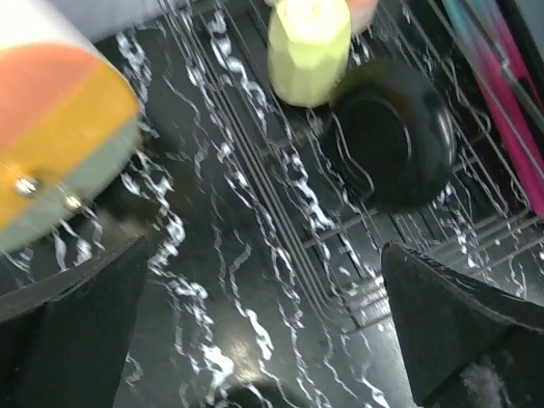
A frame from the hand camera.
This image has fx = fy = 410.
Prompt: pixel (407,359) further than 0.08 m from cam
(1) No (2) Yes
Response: 2

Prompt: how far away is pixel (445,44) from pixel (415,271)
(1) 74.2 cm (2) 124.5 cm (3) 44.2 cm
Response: 3

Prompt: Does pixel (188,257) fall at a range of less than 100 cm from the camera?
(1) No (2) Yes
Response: 2

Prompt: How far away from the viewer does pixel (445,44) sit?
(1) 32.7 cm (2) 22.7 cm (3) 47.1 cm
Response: 3

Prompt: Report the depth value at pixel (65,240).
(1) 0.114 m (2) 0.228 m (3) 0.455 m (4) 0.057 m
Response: 3

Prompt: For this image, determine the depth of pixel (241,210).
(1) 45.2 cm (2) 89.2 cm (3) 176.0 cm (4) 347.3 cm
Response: 1

